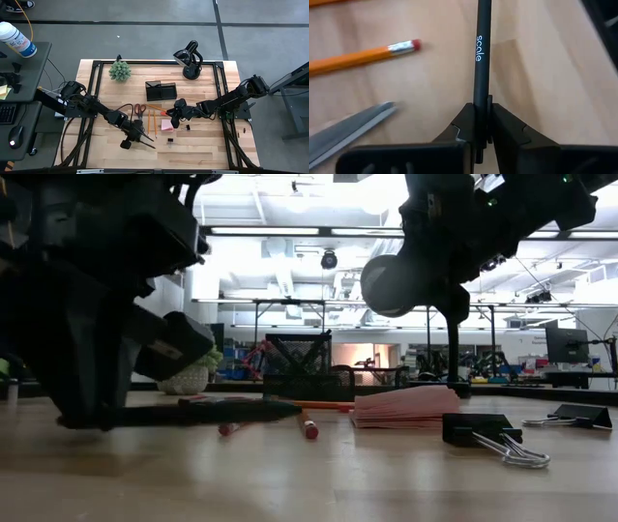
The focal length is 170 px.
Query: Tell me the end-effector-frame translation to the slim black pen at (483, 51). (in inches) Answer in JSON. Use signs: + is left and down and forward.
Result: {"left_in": 0.1, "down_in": -1.5, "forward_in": 0.3}
